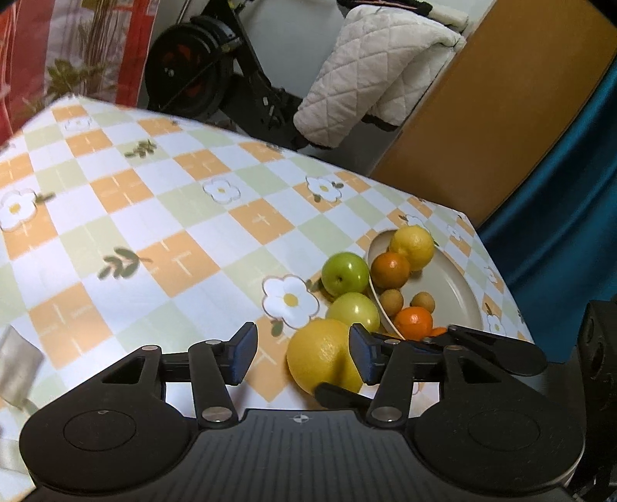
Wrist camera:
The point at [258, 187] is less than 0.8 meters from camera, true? yes
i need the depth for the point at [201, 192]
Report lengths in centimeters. 29.8 centimeters
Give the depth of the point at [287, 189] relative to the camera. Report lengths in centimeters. 36.8 centimeters
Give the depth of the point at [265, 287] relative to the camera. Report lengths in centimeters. 26.0 centimeters
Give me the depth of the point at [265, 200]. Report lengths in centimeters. 33.5 centimeters
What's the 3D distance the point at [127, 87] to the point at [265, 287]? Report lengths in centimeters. 95.1 centimeters
